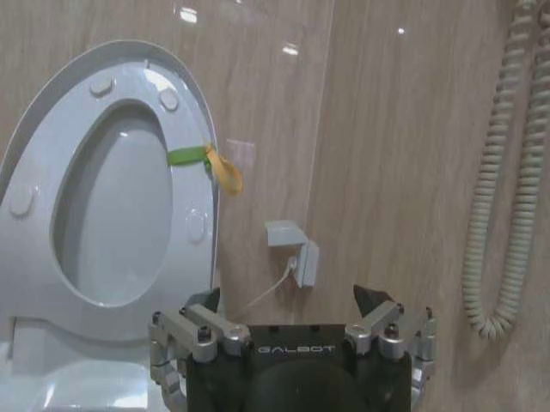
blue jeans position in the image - Not in view.
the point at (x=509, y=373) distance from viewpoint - 28.6 cm.
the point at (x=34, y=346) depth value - 46.6 cm.
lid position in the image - (x=113, y=215)
